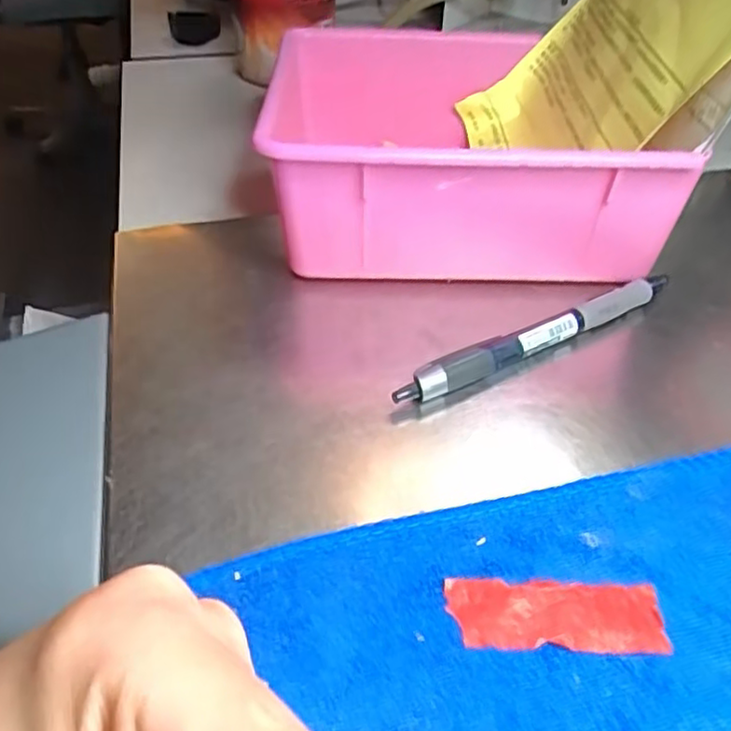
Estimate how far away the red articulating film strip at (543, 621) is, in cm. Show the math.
Opposite edges: (447, 612), (663, 618)
Actual span across the line of sight ~ 5.9 cm
Apparent span = sqrt((663 - 447)**2 + (618 - 612)**2) = 216 px
Focal length ~ 670 px
Distance from the camera = focal length * actual span / apparent span = 670 * 5.9 / 216 = 18.3 cm
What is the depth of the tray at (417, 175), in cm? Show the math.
Opposite edges: (254, 146), (708, 155)
Actual span across the line of sight ~ 22.1 cm
Apparent span = sqrt((708 - 254)**2 + (155 - 146)**2) = 454 px
Distance from the camera = focal length * actual span / apparent span = 670 * 22.1 / 454 = 32.6 cm
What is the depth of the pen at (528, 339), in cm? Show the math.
Opposite edges: (391, 397), (666, 281)
Actual span across the line of sight ~ 11.8 cm
Apparent span = sqrt((666 - 391)**2 + (397 - 281)**2) = 298 px
Distance from the camera = focal length * actual span / apparent span = 670 * 11.8 / 298 = 26.5 cm
